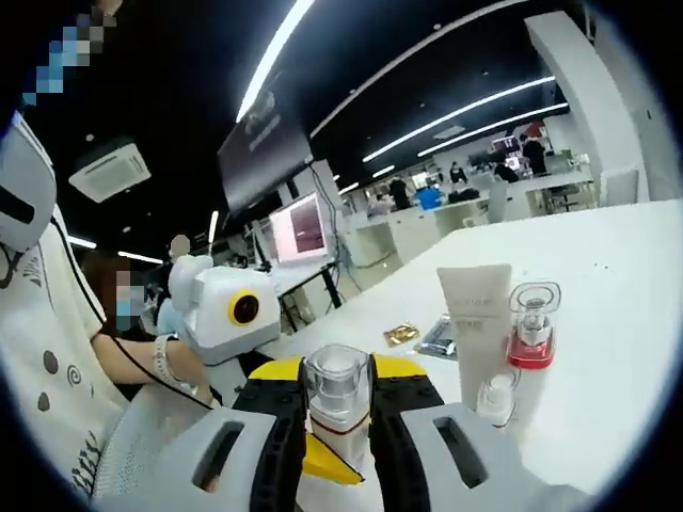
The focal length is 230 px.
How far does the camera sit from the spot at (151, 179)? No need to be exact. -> 241 centimeters
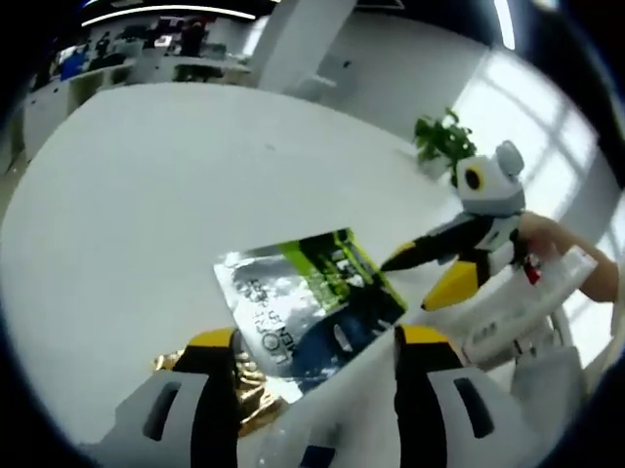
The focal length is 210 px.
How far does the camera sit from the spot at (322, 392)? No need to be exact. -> 11 centimeters
